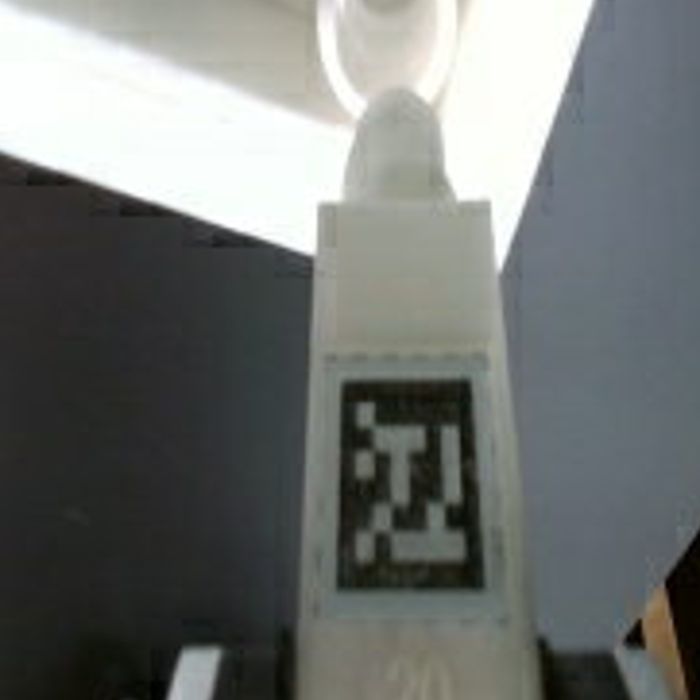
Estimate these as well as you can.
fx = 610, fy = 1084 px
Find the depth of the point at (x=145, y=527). 28.7 centimeters from the camera.
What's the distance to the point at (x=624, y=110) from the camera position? 18.9 centimeters or so.
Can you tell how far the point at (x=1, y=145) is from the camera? It's about 16.1 centimeters away.
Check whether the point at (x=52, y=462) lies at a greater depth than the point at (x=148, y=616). no
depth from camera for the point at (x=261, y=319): Roughly 22.9 centimeters from the viewpoint.
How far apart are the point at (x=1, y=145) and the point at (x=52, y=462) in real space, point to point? It comes to 12.6 centimeters.
